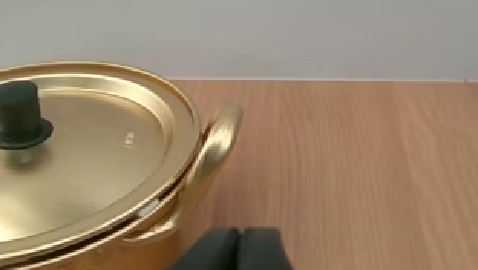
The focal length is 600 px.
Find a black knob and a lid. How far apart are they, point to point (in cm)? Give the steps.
Black knob: pixel (13, 102), depth ≈ 26.1 cm
Lid: pixel (2, 167), depth ≈ 25.9 cm
Offset in the image plane ≈ 2.9 cm
Depth offset = 26.1 − 25.9 = 0.2 cm
Distance = √(offset in the image plane² + depth offset²) = √(2.9² + 0.2²) = 2.9 cm
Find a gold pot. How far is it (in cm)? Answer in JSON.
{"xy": [19, 229], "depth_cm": 22.8}
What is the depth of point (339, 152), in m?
0.40
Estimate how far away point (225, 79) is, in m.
0.49
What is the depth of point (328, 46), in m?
0.48
